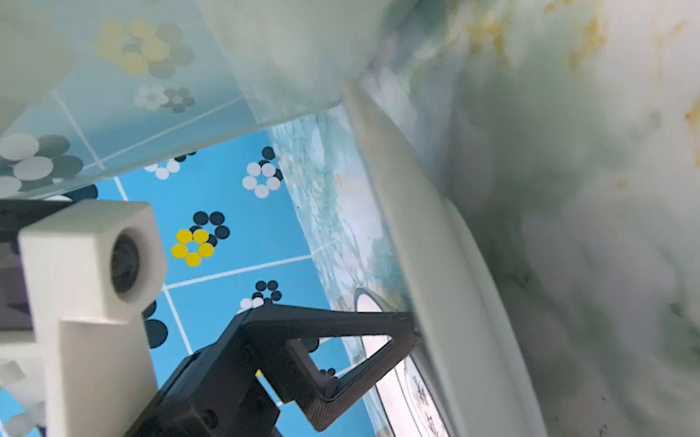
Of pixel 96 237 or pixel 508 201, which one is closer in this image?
pixel 508 201

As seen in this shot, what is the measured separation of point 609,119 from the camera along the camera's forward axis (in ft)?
0.300

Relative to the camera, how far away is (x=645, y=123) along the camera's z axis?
0.082m

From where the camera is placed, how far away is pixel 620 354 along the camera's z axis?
0.361 ft

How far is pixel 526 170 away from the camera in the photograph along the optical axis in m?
0.127

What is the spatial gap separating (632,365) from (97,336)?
168 mm

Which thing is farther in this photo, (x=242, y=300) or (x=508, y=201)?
(x=242, y=300)

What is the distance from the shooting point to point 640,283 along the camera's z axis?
0.314 feet

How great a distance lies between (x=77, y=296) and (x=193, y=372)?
0.071 metres

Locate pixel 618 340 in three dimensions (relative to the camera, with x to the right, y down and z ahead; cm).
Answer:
(6.8, 3.0, 10.9)

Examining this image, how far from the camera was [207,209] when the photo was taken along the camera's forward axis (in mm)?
734

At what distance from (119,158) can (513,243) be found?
14.3 centimetres

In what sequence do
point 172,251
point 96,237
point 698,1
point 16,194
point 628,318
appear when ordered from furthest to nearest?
point 172,251 > point 16,194 > point 96,237 > point 628,318 > point 698,1

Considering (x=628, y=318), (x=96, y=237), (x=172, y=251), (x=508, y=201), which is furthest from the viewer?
(x=172, y=251)

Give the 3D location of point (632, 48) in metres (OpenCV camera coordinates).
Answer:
(0.052, -0.030, 0.081)

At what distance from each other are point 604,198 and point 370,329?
0.153 meters

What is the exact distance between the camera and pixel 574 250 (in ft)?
0.383

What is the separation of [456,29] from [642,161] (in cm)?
7.5

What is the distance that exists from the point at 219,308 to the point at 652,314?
685 millimetres

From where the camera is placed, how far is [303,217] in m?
0.618

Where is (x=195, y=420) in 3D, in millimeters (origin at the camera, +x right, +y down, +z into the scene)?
(-54, 72, 204)

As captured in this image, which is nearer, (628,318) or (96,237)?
(628,318)

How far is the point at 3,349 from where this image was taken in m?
0.176
